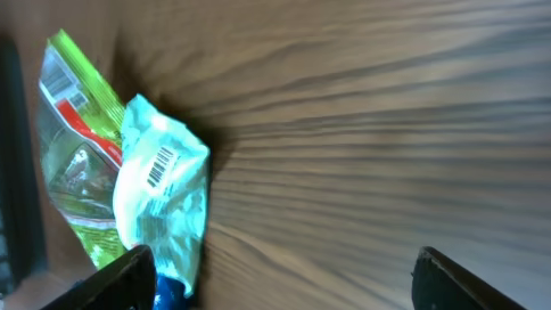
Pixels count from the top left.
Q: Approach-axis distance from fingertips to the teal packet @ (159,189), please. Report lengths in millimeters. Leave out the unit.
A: 124
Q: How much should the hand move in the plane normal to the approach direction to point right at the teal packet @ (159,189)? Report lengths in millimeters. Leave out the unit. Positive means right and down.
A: -78, 60
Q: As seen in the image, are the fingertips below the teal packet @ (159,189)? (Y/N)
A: Y
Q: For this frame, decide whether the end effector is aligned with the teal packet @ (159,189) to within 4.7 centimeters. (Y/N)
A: N
